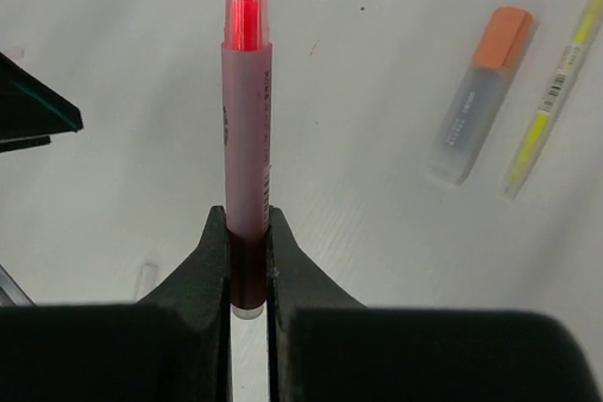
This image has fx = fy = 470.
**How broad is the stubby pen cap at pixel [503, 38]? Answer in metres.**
approx. 0.024 m

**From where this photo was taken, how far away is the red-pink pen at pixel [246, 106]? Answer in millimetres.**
approx. 102 mm

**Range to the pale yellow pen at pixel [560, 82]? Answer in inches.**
approx. 10.8 in

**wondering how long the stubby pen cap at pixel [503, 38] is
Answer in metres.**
approx. 0.042 m

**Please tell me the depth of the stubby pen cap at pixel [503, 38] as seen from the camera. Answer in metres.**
approx. 0.284 m

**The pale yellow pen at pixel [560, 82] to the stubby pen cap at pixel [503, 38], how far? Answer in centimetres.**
approx. 4.2 cm

